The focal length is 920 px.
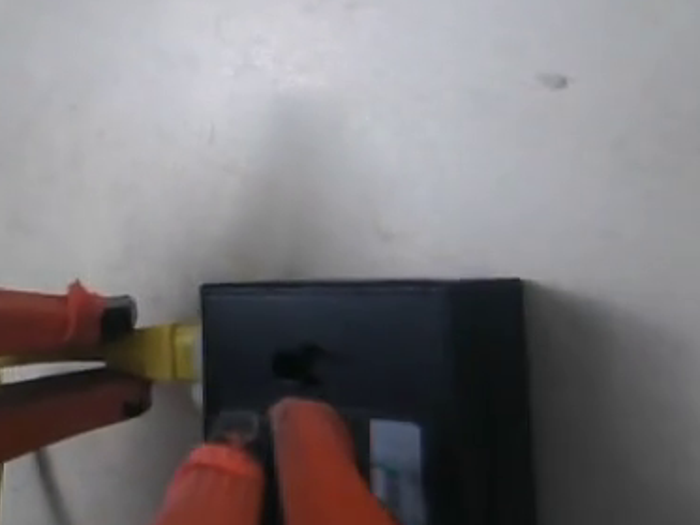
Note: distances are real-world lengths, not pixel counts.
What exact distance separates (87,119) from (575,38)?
0.427 feet

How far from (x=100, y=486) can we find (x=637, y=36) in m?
0.16

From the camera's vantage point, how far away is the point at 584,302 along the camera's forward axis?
144 mm

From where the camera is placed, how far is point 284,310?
14.9cm

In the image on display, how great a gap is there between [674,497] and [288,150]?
0.303 ft

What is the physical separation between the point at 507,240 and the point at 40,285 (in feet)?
0.46

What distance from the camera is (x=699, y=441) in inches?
5.26

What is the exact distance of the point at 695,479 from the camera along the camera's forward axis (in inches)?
5.28

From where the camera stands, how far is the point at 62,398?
0.18 meters

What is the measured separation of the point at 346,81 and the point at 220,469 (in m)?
0.10

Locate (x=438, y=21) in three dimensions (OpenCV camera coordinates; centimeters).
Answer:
(1.5, -4.2, 16.0)

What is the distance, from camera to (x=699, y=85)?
0.13 metres

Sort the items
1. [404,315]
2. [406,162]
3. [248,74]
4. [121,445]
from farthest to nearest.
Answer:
1. [121,445]
2. [248,74]
3. [406,162]
4. [404,315]

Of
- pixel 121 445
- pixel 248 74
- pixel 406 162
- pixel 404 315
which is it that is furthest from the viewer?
pixel 121 445

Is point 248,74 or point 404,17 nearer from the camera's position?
point 404,17

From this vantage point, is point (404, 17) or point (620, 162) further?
point (404, 17)

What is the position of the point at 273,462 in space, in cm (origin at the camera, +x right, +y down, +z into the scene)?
(-0.8, 2.2, 10.0)

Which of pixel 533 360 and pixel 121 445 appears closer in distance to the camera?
pixel 533 360

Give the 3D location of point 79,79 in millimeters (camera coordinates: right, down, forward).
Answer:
(-68, -46, 229)

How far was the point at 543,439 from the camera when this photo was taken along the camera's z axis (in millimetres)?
148

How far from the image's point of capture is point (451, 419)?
0.13m

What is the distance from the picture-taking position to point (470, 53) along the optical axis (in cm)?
15.6

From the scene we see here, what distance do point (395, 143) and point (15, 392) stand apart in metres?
0.09
